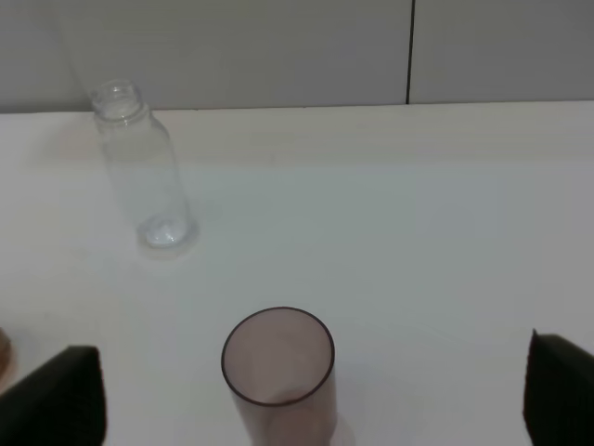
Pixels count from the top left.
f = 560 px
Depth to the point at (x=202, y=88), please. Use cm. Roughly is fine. ~73cm
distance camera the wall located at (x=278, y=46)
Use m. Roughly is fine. ~0.69m
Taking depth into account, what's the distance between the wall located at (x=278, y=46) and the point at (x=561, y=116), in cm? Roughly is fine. ~35cm
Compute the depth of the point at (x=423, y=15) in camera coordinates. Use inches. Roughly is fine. ~25in
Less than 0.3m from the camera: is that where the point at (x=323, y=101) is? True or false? false
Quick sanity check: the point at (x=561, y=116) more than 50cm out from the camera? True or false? true
